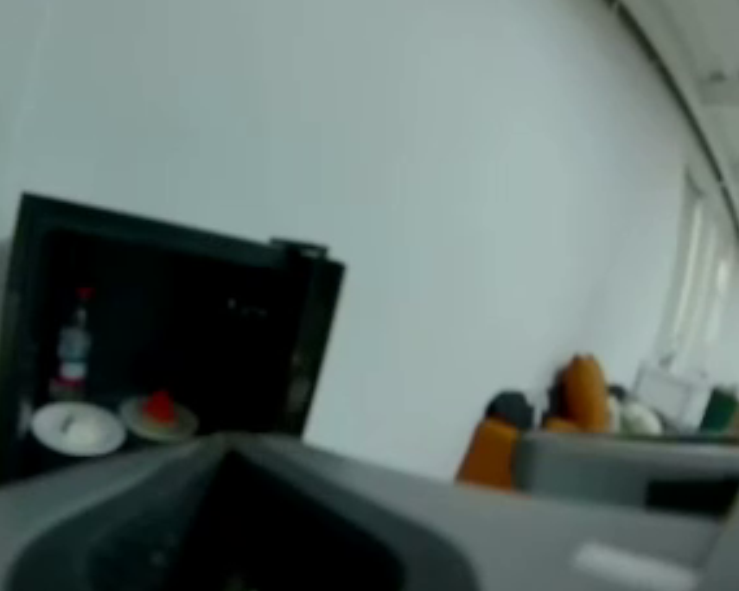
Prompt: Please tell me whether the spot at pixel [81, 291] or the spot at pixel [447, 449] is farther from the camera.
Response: spot at pixel [447, 449]

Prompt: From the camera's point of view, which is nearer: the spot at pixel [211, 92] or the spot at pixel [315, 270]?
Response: spot at pixel [315, 270]

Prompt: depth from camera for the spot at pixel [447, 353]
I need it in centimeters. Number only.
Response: 138.7

